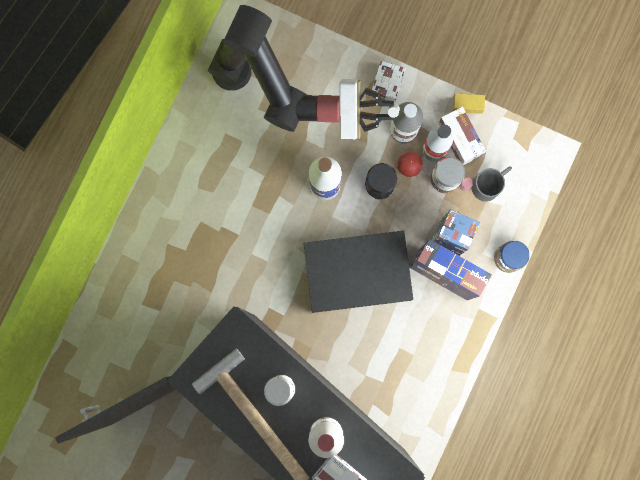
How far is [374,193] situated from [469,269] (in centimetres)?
31.6

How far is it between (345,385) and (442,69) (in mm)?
1279

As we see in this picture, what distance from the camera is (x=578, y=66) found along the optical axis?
3408mm

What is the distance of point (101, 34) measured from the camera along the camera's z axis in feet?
11.217

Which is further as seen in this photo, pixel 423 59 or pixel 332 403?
pixel 423 59

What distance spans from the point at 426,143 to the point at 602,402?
123.6 cm

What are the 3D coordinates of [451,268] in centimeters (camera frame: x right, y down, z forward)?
(29.9, 6.5, 238.9)

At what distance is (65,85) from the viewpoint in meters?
3.402

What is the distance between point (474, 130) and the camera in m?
2.564

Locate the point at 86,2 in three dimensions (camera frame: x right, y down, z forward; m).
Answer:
(-0.722, -0.735, 3.249)

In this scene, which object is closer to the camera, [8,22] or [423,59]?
[8,22]

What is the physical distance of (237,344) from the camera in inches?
81.54

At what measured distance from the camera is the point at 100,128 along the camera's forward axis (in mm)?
2219

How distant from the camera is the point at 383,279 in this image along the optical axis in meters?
2.540

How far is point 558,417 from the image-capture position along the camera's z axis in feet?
10.801

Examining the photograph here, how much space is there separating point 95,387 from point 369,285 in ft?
2.356

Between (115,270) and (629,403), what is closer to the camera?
(115,270)
